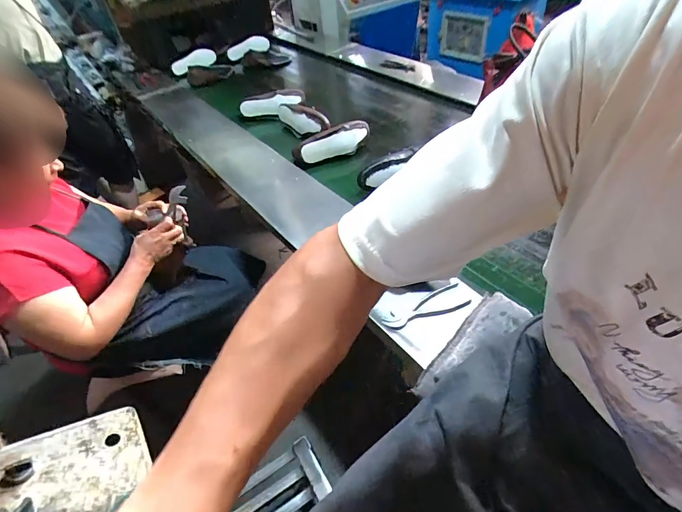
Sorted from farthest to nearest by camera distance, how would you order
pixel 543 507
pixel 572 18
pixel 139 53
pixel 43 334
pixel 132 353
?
1. pixel 139 53
2. pixel 132 353
3. pixel 43 334
4. pixel 543 507
5. pixel 572 18

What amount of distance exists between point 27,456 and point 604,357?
29.02 inches

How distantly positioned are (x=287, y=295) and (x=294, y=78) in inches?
82.08

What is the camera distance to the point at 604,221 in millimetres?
242

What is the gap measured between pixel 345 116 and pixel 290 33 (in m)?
0.718

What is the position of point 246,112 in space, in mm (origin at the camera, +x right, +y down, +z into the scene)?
(-392, -597, 1514)

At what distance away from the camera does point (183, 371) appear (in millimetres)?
1102

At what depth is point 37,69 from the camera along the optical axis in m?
1.335

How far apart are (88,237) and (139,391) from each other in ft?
1.707

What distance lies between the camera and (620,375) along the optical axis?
0.281 meters

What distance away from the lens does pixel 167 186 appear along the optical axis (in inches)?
92.58

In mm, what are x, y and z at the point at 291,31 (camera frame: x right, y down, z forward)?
(-325, -1464, 2369)

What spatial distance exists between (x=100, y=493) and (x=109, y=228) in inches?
24.63

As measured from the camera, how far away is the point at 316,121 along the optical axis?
4.489 feet

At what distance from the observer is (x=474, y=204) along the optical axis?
0.810 ft

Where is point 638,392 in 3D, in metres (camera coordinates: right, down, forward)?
(0.229, 0.105, 0.280)

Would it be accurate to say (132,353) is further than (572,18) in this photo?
Yes

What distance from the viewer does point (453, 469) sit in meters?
0.464

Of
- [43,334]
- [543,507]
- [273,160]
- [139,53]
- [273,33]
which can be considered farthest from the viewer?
[273,33]

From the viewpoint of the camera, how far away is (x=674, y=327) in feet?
0.757

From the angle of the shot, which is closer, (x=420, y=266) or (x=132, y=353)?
(x=420, y=266)

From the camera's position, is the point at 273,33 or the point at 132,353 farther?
the point at 273,33

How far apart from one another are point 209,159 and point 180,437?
1.575 metres
